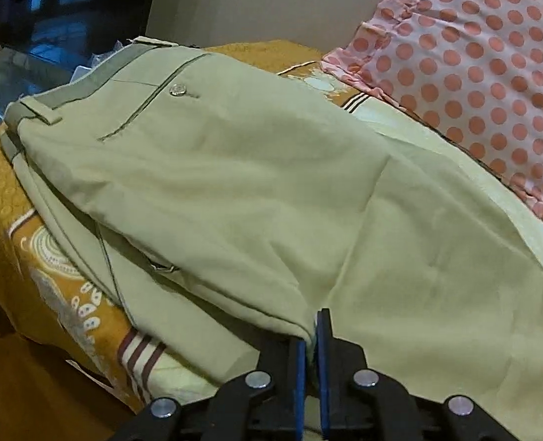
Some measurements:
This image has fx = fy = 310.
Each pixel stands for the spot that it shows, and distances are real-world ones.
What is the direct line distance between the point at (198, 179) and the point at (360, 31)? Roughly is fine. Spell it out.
Forty-six centimetres
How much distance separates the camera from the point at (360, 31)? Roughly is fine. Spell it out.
Forty-five centimetres
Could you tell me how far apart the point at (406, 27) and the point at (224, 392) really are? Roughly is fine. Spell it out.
Fifty-two centimetres
